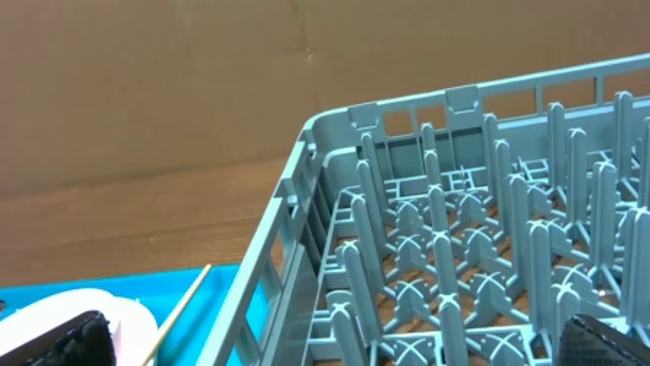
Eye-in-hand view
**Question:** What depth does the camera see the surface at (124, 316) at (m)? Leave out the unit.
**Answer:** 0.360

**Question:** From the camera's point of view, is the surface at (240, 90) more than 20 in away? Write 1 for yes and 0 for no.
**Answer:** 1

